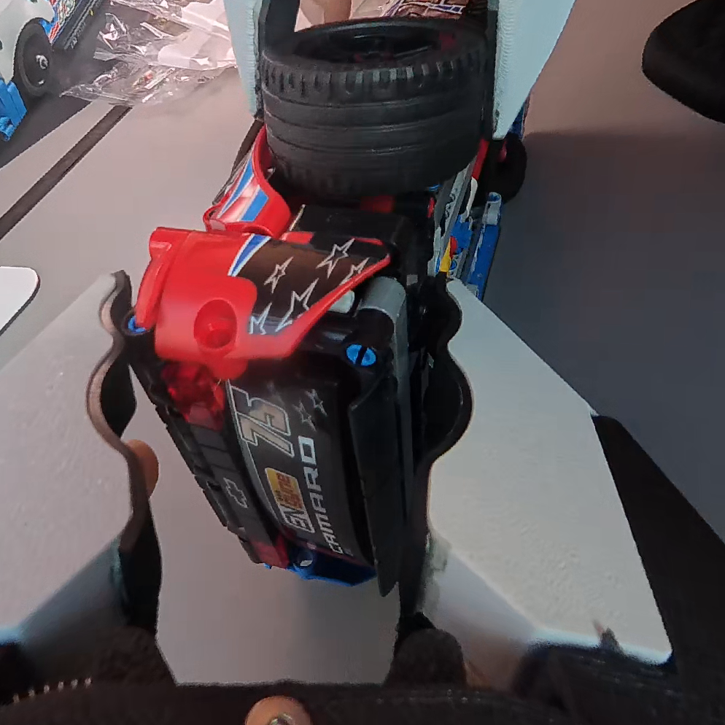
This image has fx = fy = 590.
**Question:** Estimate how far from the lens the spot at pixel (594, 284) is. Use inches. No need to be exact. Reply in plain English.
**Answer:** The camera sees the spot at pixel (594, 284) at a depth of 10 inches.

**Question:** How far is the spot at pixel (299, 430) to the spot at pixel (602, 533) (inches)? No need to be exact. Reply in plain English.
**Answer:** Measured in 3D, the distance from the spot at pixel (299, 430) to the spot at pixel (602, 533) is 2 inches.

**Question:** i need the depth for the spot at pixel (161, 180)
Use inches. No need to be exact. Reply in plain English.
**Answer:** In camera coordinates, the spot at pixel (161, 180) has a depth of 16 inches.

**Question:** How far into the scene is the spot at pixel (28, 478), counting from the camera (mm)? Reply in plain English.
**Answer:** In this image, the depth of the spot at pixel (28, 478) is roughly 74 millimeters.

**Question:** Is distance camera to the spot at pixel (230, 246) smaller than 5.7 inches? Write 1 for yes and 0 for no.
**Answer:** 1

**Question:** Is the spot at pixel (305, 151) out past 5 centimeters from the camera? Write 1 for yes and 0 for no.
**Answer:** 1

